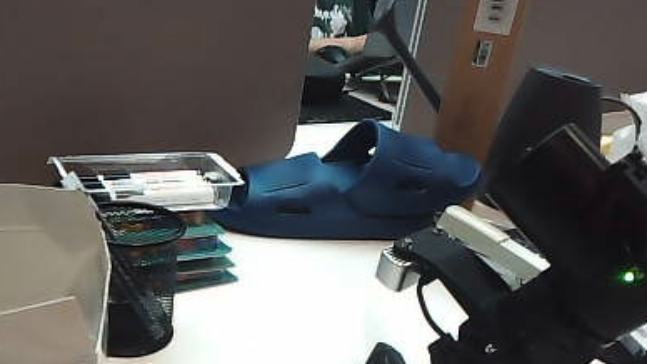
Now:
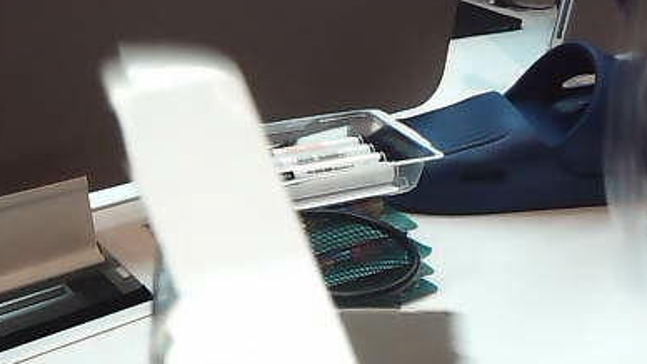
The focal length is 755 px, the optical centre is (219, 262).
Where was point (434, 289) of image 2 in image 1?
[235, 279]
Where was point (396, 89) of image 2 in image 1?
[250, 147]
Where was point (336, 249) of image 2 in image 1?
[160, 241]
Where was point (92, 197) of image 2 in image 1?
out of view
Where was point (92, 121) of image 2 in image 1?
[0, 141]
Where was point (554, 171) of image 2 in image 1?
[345, 210]
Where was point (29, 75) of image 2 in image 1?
out of view
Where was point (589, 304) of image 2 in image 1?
[340, 297]
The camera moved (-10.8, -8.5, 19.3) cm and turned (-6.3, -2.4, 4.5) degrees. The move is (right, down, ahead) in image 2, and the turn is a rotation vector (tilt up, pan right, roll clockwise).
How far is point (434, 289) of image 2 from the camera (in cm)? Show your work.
Match in image 1: (235, 279)
Lens distortion: small
Corrected for the turn = (235, 279) rotated by (6.3, 2.4, -4.5) degrees = (265, 193)
Shift in x = 265 - 434 = -169 px
Pixels from centre = 265 - 219 = 46 px
Depth = (focal length * move right - pixels from centre * move ahead) / shift = (755 * (-10.8) - 46 * 19.3) / (-169) = (-8154 - 887.8) / (-169) = -9041.8 / (-169) = 53.5 cm
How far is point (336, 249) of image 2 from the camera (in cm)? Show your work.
Match in image 1: (160, 241)
Lens distortion: small
Corrected for the turn = (160, 241) rotated by (6.3, 2.4, -4.5) degrees = (187, 161)
Shift in x = 187 - 336 = -149 px
Pixels from centre = 187 - 219 = -32 px
Depth = (focal length * move right - pixels from centre * move ahead) / shift = (755 * (-10.8) - (-32) * 19.3) / (-149) = (-8154 - (-617.6)) / (-149) = -7536.4 / (-149) = 50.6 cm
